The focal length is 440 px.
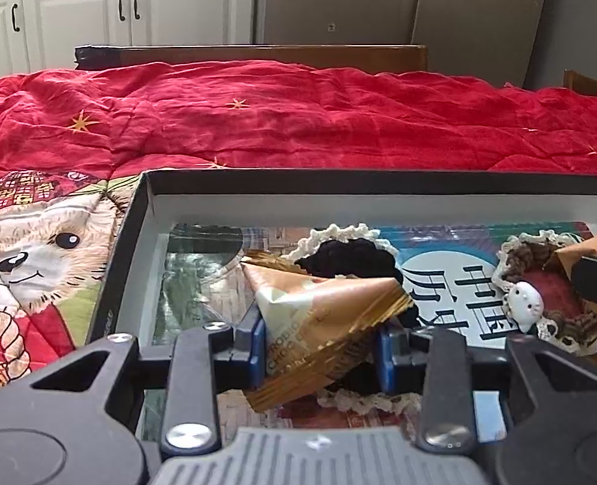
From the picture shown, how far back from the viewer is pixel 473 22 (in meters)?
1.176

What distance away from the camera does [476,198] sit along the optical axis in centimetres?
24.3

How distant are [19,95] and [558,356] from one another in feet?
1.480

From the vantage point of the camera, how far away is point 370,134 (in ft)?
1.092

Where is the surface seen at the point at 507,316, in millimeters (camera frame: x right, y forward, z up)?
(102, 198, -38)

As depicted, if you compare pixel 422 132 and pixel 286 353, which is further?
pixel 422 132

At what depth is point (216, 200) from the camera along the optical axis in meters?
0.225

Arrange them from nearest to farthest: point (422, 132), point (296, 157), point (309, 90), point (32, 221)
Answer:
point (32, 221)
point (296, 157)
point (422, 132)
point (309, 90)

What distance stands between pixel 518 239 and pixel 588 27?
51.54 inches

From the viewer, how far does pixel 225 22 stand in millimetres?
1430

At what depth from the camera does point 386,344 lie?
11.3 centimetres

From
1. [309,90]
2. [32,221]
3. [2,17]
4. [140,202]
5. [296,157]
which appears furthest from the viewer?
[2,17]

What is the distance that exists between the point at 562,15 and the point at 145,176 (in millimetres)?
1511

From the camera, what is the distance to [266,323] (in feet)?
0.436

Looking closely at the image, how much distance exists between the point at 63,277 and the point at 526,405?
211 mm

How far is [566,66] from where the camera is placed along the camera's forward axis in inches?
46.32

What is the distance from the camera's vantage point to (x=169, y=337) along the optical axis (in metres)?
0.178

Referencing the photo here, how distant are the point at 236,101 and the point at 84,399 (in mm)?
324

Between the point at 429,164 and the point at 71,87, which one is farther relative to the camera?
the point at 71,87

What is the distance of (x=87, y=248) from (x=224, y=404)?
12.3cm

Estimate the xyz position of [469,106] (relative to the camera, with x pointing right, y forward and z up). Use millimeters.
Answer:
(169, 400, 133)

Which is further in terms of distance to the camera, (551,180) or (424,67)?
(424,67)

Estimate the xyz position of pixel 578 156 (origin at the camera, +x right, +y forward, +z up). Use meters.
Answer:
(0.260, 0.347, 0.076)
